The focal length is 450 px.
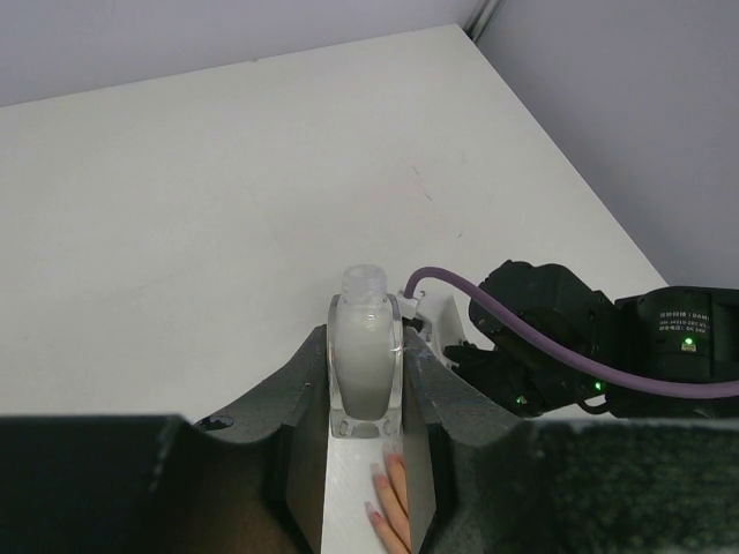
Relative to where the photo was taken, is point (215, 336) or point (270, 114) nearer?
point (215, 336)

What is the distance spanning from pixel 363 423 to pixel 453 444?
0.220ft

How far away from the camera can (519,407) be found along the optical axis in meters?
0.343

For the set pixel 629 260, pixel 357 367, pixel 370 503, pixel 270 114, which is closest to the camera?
pixel 357 367

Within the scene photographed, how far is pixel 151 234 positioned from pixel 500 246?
0.431 metres

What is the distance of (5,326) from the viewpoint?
1.320 ft

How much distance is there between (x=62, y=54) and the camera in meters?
0.483

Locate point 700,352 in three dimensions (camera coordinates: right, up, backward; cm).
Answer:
(18.8, -3.9, -25.7)

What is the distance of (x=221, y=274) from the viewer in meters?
0.484

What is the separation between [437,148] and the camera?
0.659 m

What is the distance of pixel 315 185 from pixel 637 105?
48.4cm

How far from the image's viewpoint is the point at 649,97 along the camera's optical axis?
63.5cm

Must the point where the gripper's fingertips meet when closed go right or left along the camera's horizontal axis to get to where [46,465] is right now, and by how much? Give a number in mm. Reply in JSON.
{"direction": "left", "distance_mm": 21}

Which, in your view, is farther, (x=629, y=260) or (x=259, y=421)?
(x=629, y=260)

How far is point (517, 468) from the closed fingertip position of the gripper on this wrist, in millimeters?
108

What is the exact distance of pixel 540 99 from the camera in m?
0.772

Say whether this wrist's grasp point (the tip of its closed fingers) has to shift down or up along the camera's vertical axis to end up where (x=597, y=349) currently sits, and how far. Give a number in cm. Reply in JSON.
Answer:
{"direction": "down", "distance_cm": 2.4}

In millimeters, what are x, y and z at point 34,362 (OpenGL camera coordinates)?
(-300, -70, -397)

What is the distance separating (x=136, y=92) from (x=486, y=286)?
49.4 centimetres

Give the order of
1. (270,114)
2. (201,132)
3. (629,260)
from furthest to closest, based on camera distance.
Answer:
(629,260)
(270,114)
(201,132)

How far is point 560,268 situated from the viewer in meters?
0.282

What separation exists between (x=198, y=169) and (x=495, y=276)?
1.258 ft

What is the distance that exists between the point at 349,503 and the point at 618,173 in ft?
2.067

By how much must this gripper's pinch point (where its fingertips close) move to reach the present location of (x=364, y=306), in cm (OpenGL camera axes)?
(0.0, 1.1, 3.1)

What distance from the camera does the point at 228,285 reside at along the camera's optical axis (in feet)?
1.576

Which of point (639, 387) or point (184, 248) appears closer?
point (639, 387)

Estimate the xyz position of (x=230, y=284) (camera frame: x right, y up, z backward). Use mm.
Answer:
(-151, 0, -482)
